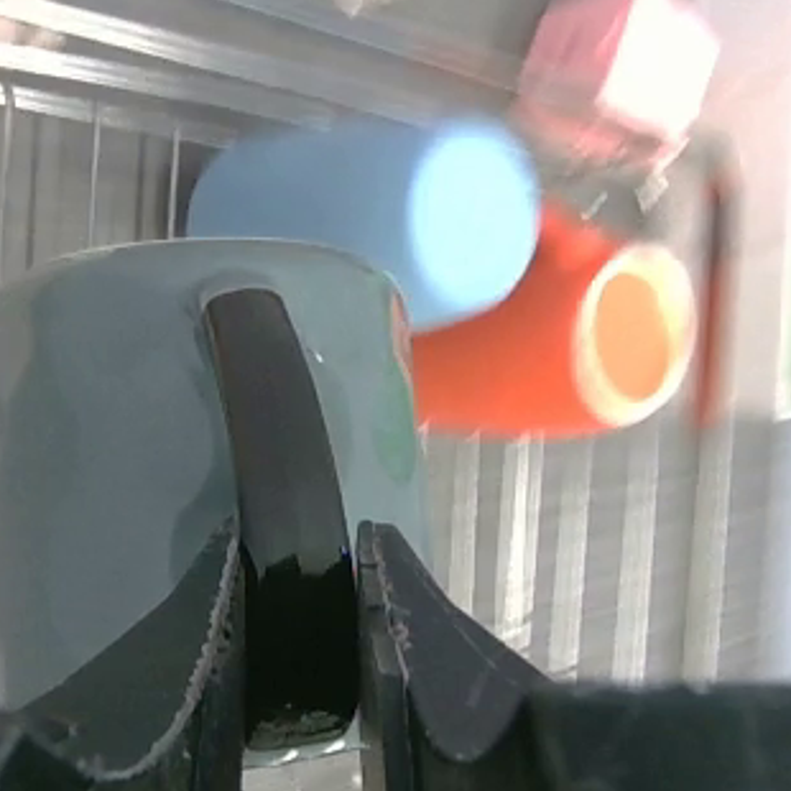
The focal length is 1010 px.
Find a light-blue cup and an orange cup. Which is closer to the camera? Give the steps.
Light-blue cup: pixel (437, 205), depth ≈ 28.0 cm
Orange cup: pixel (583, 350), depth ≈ 32.5 cm
Comparison: 28.0 < 32.5
Closer to the camera: light-blue cup
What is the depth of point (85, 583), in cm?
15.4
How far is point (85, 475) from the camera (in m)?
0.152
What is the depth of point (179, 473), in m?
0.149
